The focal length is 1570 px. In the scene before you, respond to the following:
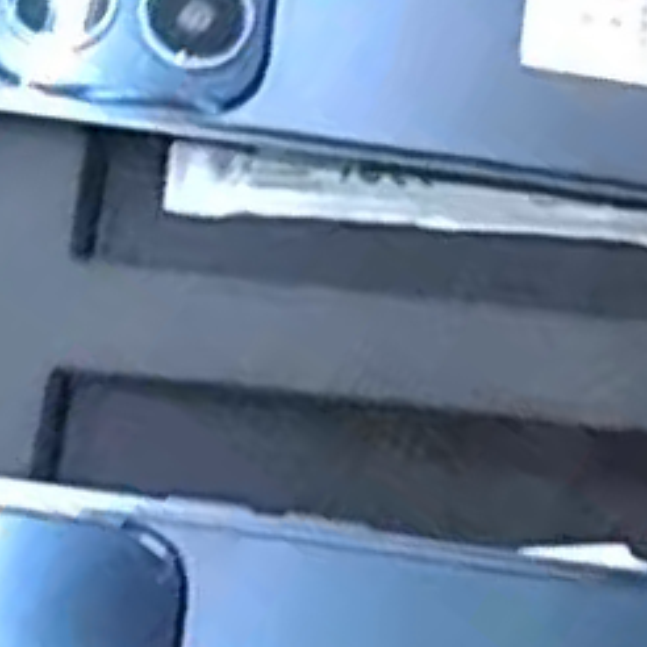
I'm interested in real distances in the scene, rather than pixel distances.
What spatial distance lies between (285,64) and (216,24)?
12 mm

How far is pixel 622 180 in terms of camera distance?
9.47 inches

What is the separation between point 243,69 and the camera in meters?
0.233

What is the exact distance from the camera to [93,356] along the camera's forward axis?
0.765 feet

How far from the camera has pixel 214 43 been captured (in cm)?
23.3

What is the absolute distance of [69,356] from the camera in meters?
0.233

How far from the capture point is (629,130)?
24.2 centimetres

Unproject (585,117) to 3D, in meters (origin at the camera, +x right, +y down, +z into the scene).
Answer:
(0.040, -0.032, 0.242)

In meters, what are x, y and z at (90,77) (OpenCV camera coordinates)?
(-0.034, -0.036, 0.228)

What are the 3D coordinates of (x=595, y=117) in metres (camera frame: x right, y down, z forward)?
(0.042, -0.032, 0.242)

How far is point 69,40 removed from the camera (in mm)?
228

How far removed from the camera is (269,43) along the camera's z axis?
235 millimetres

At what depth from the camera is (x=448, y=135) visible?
23.7cm
